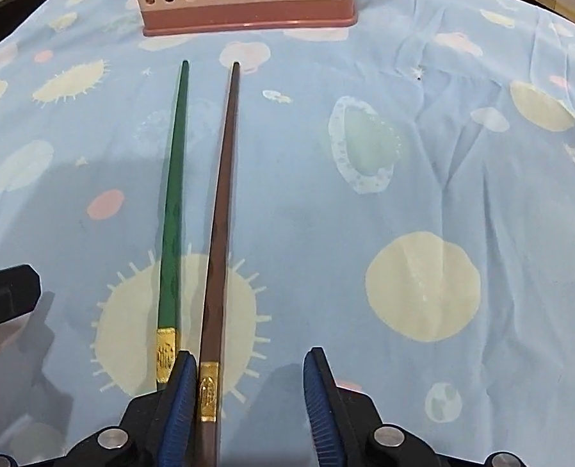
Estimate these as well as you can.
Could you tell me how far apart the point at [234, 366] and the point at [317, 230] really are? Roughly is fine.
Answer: 0.06 m
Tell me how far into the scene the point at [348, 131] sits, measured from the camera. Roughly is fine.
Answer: 0.20 m
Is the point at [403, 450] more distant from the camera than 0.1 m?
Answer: No
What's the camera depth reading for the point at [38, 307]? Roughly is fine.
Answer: 0.14 m
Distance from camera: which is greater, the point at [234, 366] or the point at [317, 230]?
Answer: The point at [317, 230]
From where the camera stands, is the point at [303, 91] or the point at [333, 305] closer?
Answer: The point at [333, 305]
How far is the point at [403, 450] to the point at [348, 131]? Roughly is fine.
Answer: 0.16 m
